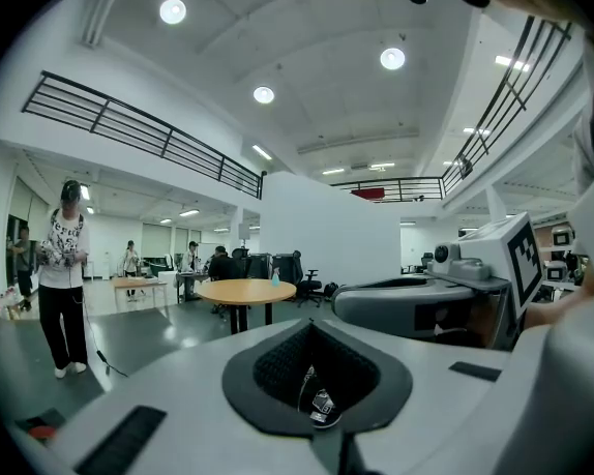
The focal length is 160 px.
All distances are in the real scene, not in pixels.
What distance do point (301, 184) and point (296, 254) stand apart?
84.07 inches

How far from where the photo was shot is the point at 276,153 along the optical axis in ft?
19.545

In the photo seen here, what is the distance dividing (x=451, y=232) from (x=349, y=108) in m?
6.052

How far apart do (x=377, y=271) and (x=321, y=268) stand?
136.3 centimetres

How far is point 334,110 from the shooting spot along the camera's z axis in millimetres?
4711

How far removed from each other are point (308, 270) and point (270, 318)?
207.0 centimetres

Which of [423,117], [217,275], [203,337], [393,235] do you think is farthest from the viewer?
[423,117]

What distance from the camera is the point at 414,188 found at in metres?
4.502

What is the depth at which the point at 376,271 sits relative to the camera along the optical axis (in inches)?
132.35

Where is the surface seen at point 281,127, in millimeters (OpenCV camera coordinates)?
(-666, -4467, 5672)

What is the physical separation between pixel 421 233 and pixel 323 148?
5.652 m

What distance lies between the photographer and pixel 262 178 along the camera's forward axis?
16.804 ft

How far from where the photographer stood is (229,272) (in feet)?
8.015

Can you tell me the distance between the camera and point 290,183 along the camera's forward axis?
14.999ft

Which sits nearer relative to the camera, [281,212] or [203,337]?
[203,337]

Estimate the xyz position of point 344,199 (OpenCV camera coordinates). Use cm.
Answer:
(120.7, -100.1, 387.9)

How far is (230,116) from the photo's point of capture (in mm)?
3832

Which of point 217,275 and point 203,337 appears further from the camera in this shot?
point 217,275

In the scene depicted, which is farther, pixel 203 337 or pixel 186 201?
pixel 186 201

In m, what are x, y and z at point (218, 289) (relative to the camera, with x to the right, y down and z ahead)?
(-0.748, 0.486, 1.375)

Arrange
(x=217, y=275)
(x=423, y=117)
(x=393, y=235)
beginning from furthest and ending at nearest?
(x=423, y=117) > (x=393, y=235) > (x=217, y=275)

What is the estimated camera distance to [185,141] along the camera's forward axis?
2.934m

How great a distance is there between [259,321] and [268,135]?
6104 millimetres
